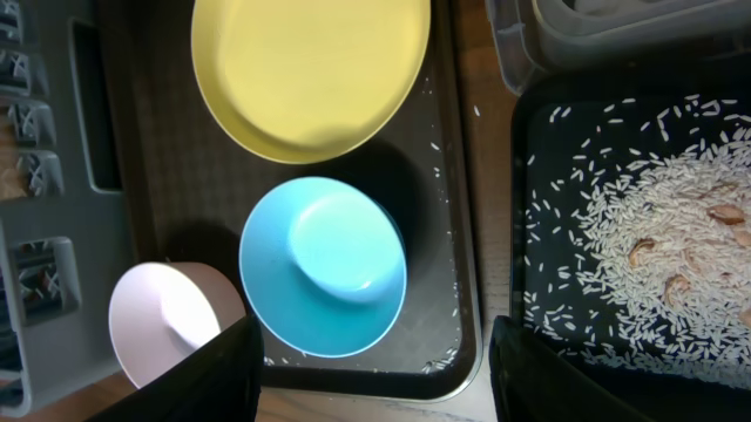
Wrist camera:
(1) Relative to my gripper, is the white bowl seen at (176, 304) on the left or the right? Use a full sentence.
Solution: Relative to the end effector, the white bowl seen at (176, 304) falls on the left.
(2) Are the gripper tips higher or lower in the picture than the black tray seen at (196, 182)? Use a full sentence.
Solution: The gripper tips are lower in the picture.
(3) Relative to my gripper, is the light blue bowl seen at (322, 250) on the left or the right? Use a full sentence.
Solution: Relative to the end effector, the light blue bowl seen at (322, 250) falls on the left.
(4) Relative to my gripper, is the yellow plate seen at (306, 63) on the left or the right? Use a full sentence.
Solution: Relative to the end effector, the yellow plate seen at (306, 63) falls on the left.
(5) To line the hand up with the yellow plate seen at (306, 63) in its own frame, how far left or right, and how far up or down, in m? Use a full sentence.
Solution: To line the gripper up with the yellow plate seen at (306, 63) in its own frame, it should move 0.05 meters left and 0.05 meters up.
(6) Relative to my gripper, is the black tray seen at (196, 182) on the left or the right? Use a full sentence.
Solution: Relative to the end effector, the black tray seen at (196, 182) falls on the left.
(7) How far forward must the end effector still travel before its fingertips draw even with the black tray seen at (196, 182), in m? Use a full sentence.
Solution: In the pointing direction, the distance still to close between the jaws and the black tray seen at (196, 182) is 0.24 meters.
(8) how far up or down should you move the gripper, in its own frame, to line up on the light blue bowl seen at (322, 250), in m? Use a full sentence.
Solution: The up/down offset of the light blue bowl seen at (322, 250) from the tool axis, in the gripper's own frame, is 0.08 meters down.
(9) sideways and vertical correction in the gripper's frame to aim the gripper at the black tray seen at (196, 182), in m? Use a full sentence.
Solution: The sideways and vertical offset from the gripper's axis to the black tray seen at (196, 182) is 0.15 meters left and 0.04 meters down.
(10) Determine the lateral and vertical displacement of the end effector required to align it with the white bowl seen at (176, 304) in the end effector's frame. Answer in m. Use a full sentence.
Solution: To line the gripper up with the white bowl seen at (176, 304) in its own frame, it should move 0.18 meters left and 0.15 meters down.
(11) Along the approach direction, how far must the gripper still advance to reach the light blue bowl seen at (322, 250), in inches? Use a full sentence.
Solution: The forward distance from the fingertips along the tool axis to the light blue bowl seen at (322, 250) is 7 inches.
